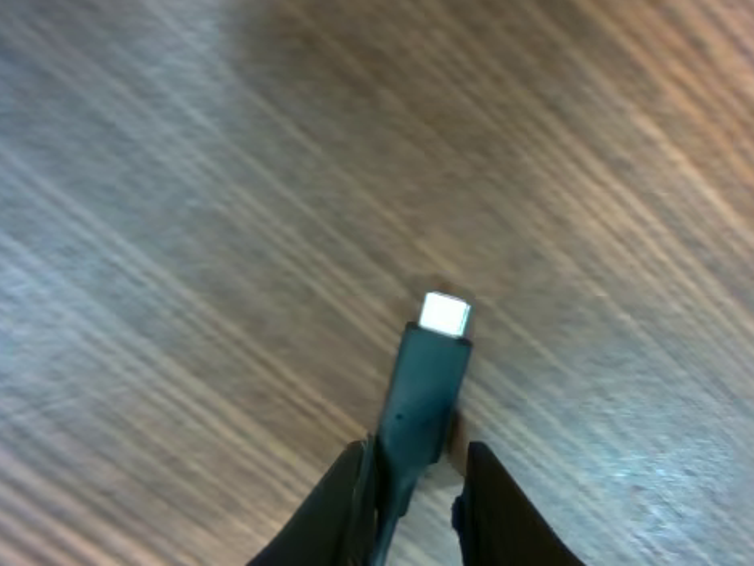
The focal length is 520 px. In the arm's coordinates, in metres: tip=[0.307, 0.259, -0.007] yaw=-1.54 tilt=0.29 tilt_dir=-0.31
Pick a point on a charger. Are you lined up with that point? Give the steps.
Charger: at (428, 388)
Going straight down, the gripper lands at: (417, 460)
Gap right in the image ~ 0.002 m
Gap up in the image ~ 0.015 m
Image right, in the arm's axes = (cos(yaw), sin(yaw)) = (cos(-1.54), sin(-1.54)) = (0.031, -1.000)
Image up, in the arm's axes = (-sin(yaw), cos(yaw)) = (1.000, 0.031)
Move = gap right * image right + gap up * image up = 0.002 * (0.031, -1.000) + 0.015 * (1.000, 0.031) = (0.015, -0.002) m
Goal = tip + move = (0.307, 0.259) + (0.015, -0.002) = (0.322, 0.257) m
Distance to move = sqrt(0.015**2 + (-0.002)**2) = 0.015 m
Lined up (within 0.02 m)? 0.015 < 0.02, so yes
